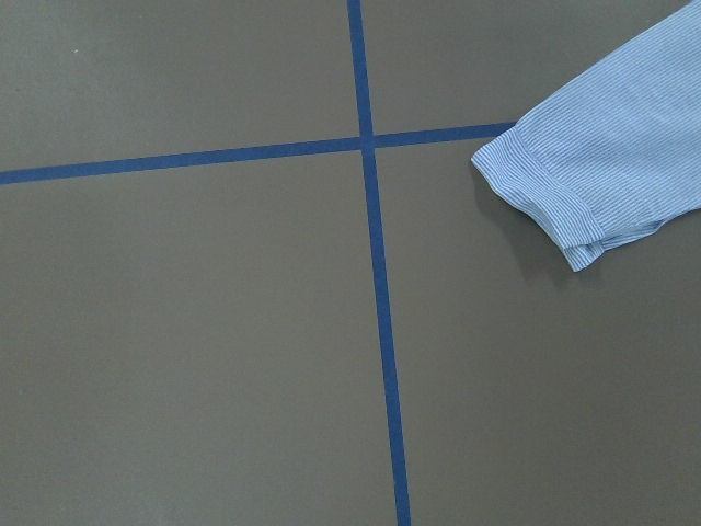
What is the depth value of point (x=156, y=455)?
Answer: ~38 centimetres
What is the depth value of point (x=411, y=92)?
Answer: ~39 centimetres
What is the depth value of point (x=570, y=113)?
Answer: ~38 centimetres
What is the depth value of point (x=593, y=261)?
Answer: ~38 centimetres
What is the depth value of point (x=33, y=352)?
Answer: ~38 centimetres
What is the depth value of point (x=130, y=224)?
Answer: ~39 centimetres
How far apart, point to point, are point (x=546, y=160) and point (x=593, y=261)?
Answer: ~8 centimetres
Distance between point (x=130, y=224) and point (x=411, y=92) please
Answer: ~23 centimetres
